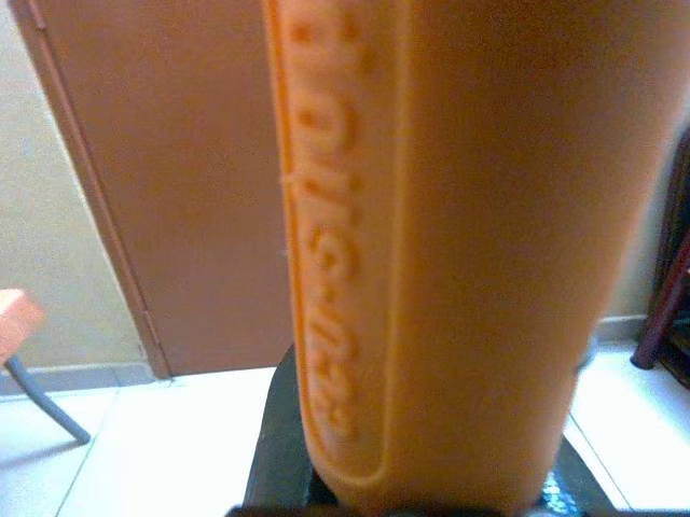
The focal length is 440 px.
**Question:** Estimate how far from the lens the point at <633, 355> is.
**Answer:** 1133 mm

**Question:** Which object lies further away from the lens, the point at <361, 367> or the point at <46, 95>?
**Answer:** The point at <46, 95>

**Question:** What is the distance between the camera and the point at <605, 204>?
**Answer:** 46 mm

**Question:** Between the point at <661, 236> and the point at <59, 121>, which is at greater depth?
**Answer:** The point at <661, 236>

